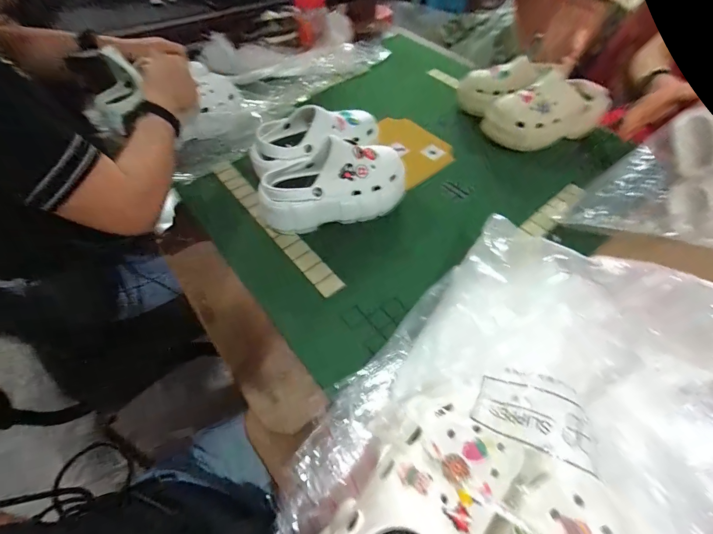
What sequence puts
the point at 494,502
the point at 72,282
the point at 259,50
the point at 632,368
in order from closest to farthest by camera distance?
the point at 494,502 < the point at 632,368 < the point at 72,282 < the point at 259,50

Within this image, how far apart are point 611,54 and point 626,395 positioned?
1093 millimetres

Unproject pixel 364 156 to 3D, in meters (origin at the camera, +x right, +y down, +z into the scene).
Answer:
(0.013, -0.188, 0.540)

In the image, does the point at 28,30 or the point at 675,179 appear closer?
the point at 675,179

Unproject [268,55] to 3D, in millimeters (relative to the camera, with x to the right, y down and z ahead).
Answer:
(-241, -576, 871)

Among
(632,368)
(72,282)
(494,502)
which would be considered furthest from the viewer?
(72,282)

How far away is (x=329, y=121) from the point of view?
594 mm

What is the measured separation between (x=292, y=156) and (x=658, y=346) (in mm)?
572

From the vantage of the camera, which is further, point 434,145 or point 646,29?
point 646,29

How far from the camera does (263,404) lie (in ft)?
1.372

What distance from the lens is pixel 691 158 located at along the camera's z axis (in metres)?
0.542

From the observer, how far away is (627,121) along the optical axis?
0.605 m

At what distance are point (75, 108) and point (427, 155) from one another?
76.1 cm

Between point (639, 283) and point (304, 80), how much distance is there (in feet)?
2.707

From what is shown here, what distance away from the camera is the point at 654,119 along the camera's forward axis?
0.617 m

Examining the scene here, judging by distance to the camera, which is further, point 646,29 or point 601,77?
point 601,77

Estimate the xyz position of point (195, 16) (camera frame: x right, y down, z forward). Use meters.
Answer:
(-0.434, -0.674, 0.861)

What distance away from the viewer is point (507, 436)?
0.303 metres

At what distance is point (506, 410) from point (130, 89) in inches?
33.94

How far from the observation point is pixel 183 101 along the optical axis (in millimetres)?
697

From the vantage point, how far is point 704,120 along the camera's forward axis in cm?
52.6

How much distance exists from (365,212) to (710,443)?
513 mm

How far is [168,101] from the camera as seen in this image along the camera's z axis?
704 mm
